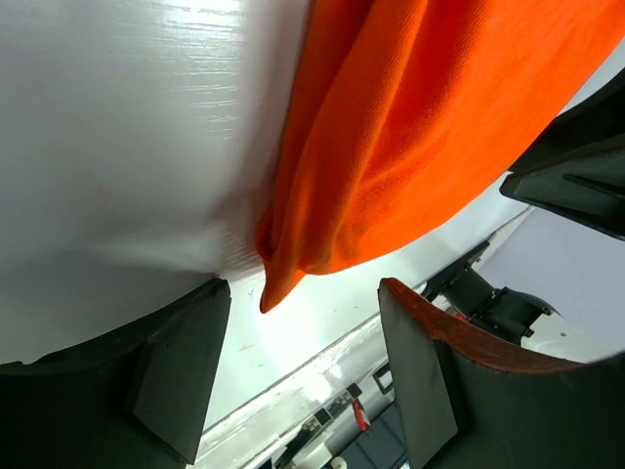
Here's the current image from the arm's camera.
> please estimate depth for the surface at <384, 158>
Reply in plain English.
Around 11.5 cm.
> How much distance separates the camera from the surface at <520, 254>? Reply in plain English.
Its depth is about 82.4 cm.
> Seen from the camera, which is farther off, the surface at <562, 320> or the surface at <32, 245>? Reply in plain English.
the surface at <562, 320>
